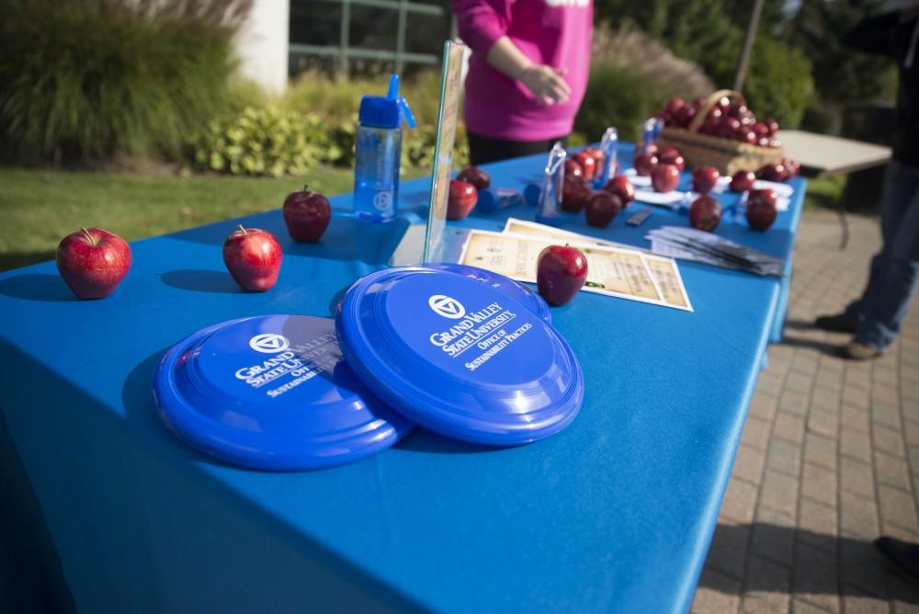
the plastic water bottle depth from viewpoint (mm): 1125
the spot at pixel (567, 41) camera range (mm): 1549
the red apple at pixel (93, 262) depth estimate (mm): 845
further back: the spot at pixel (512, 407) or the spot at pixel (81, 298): spot at pixel (81, 298)
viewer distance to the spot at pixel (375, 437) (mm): 658
